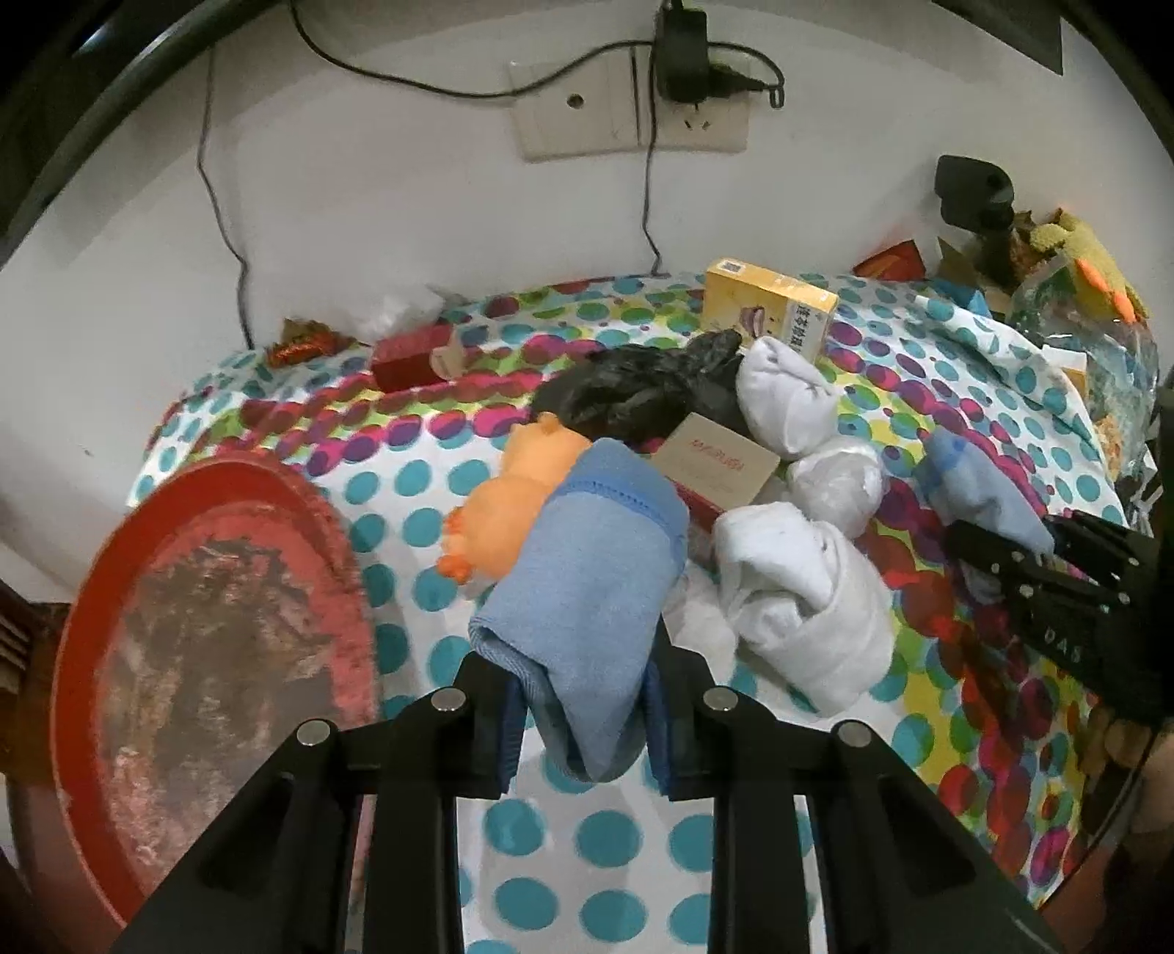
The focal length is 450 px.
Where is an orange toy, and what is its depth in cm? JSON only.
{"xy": [483, 534], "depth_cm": 17.1}
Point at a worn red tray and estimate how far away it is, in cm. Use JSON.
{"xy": [221, 505], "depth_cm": 24.3}
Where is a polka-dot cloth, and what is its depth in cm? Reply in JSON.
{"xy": [564, 866], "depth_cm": 12.8}
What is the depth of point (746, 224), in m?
0.312
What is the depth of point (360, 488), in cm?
24.3
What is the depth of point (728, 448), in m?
0.179
